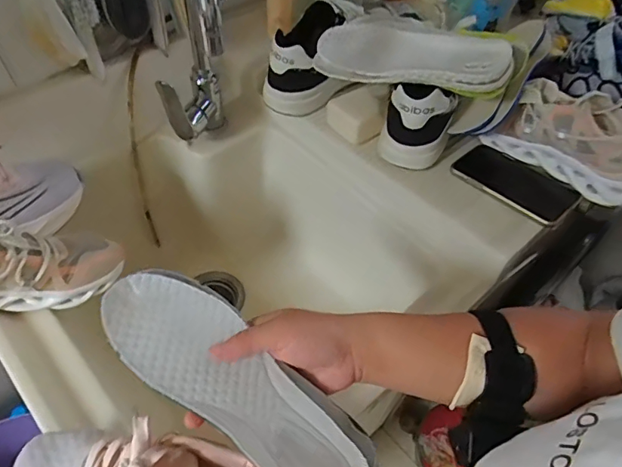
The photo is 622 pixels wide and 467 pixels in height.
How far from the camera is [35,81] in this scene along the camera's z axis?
2.047 ft

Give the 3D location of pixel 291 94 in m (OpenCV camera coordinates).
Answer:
(-0.028, -0.204, 0.692)

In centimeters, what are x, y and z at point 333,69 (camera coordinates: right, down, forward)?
(2.9, -21.3, 61.8)

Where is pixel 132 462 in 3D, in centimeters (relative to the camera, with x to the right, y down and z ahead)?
(-12.6, 16.2, 31.7)

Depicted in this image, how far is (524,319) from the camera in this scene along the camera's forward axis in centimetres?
36.7

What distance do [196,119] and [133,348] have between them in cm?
43.0

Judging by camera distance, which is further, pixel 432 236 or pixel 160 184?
pixel 160 184

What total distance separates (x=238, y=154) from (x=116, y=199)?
0.211m

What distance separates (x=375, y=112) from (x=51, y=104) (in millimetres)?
451

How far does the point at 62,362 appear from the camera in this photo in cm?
49.5

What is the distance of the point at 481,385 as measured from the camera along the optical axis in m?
0.344

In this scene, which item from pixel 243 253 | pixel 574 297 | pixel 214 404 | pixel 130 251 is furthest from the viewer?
pixel 574 297

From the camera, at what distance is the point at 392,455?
1.247 metres

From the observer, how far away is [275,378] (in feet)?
1.089

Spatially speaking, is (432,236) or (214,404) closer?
(214,404)

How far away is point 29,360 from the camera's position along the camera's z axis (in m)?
0.486

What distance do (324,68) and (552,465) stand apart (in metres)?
0.528

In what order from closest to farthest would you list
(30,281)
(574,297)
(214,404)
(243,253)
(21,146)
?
(214,404), (30,281), (21,146), (243,253), (574,297)

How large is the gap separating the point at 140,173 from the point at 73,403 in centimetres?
39.0

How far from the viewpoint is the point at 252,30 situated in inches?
32.08

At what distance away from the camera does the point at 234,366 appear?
13.02 inches

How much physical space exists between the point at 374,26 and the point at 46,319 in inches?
21.66

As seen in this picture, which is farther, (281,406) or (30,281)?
(30,281)
